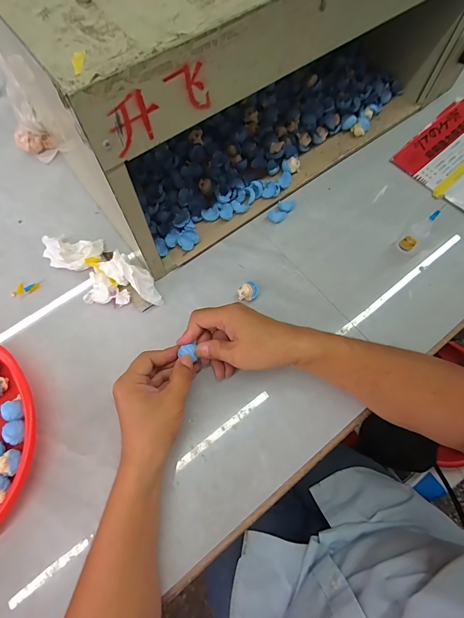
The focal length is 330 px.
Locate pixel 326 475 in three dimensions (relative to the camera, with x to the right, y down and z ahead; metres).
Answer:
(0.150, 0.265, 0.524)

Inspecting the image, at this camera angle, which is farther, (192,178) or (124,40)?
(192,178)

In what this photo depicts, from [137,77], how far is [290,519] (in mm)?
546

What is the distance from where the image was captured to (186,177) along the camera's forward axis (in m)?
0.52

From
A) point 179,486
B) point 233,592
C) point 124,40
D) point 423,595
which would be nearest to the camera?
point 124,40

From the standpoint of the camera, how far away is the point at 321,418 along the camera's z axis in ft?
1.36

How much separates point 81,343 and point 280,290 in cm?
28.4

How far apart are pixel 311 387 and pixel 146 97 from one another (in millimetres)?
357

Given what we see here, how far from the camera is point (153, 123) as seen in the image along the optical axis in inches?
11.29

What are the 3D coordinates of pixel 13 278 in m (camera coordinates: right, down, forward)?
(-0.320, -0.044, 0.486)

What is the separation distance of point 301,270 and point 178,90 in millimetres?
288

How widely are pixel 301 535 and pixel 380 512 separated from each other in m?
0.12

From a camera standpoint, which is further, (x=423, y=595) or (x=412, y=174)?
(x=412, y=174)

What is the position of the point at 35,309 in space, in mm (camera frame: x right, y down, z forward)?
(-278, 0, 467)

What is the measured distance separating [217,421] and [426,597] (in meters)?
0.25

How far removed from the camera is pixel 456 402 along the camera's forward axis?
0.35m

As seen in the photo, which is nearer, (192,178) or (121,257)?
(121,257)

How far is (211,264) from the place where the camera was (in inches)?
19.38

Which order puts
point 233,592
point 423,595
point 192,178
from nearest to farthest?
point 423,595 → point 233,592 → point 192,178

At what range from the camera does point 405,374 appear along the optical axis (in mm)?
363

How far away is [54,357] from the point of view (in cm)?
42.6

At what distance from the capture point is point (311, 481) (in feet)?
1.73

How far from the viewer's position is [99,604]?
290 millimetres
